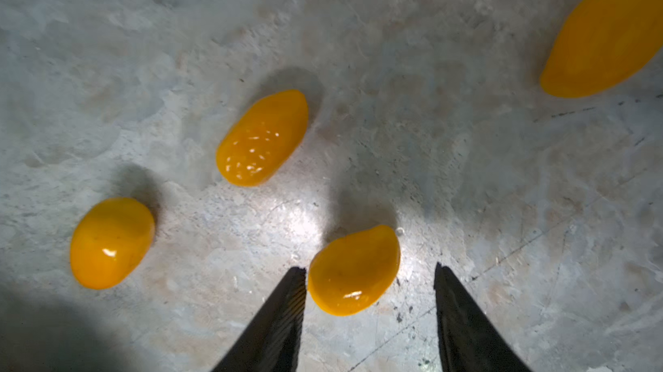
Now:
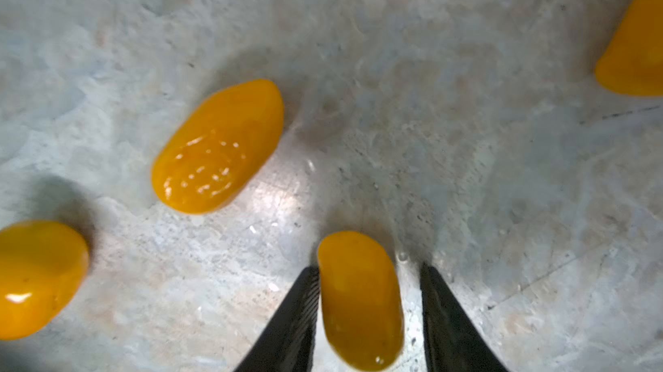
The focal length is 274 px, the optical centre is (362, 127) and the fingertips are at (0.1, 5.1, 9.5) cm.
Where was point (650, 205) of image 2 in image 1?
[599, 188]
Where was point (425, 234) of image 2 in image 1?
[417, 212]
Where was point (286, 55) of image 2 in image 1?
[310, 72]
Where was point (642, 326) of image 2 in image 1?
[606, 297]
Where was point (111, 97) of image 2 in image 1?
[182, 104]
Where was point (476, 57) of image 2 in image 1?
[450, 72]
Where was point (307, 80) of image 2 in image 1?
[325, 90]
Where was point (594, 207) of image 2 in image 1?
[552, 190]
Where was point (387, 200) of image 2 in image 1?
[386, 183]
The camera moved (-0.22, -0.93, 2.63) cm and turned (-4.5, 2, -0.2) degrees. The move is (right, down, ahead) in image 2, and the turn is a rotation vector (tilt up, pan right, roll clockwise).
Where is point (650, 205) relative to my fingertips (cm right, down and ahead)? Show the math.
In image 1: (599, 188)
Lens distortion: small
Corrected for the turn = (599, 188) rotated by (4.5, -2, 0.2) degrees = (579, 165)
Shift in x = 579 - 650 = -71 px
Pixels from centre = 579 - 362 = 217 px
Depth = (focal length * move right - pixels from centre * move ahead) / shift = (274 * (-0.22) - 217 * 2.63) / (-71) = (-60.28 - 570.71) / (-71) = -630.99 / (-71) = 8.9 cm
Right of the camera = (x - centre x) * depth / focal length = (650 - 362) * 8.9 / 274 = 9.4 cm
Down from the camera = (y - centre y) * depth / focal length = (205 - 127) * 8.9 / 274 = 2.5 cm
Offset = (right, down, depth) - fingertips = (9.4, 2.5, 8.9) - (0.1, 5.1, 9.5) = (9.3, -2.6, -0.6) cm
Between the fingers? no
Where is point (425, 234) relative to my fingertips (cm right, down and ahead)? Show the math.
In image 1: (417, 212)
Lens distortion: small
Corrected for the turn = (417, 212) rotated by (4.5, -2, 0.2) degrees = (406, 189)
Shift in y = 189 - 234 = -45 px
Pixels from centre = 189 - 127 = 62 px
Depth = (focal length * move down - pixels from centre * move ahead) / shift = (274 * (-0.93) - 62 * 2.63) / (-45) = (-254.82 - 163.06) / (-45) = -417.88 / (-45) = 9.3 cm
Right of the camera: about 2.1 cm
Down from the camera: about 3.4 cm
Offset = (right, down, depth) - fingertips = (2.1, 3.4, 9.3) - (0.1, 5.1, 9.5) = (2.0, -1.7, -0.2) cm
Between the fingers? maybe
